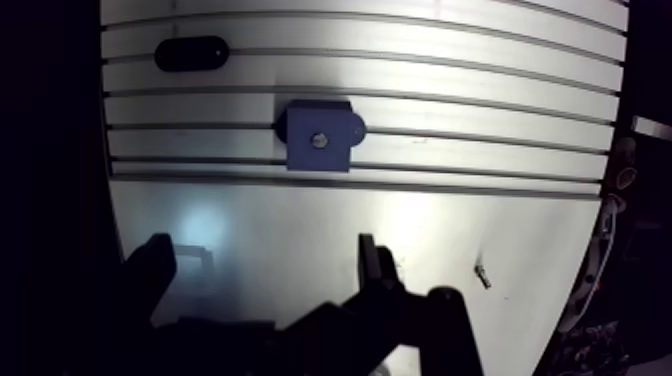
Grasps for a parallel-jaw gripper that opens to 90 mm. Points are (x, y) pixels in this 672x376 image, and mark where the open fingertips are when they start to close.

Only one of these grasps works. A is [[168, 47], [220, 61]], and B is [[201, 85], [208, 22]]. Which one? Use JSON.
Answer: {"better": "B", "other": "too_narrow"}

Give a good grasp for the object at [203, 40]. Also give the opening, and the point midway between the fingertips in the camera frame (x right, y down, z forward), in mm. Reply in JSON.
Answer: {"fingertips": [[191, 28], [193, 79]], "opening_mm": 70, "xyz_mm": [-184, -191, 456]}

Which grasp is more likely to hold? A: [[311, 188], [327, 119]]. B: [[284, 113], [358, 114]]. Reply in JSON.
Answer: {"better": "B", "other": "finger_hits_object"}

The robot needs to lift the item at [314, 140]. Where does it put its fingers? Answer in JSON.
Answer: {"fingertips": [[283, 133], [357, 136]]}

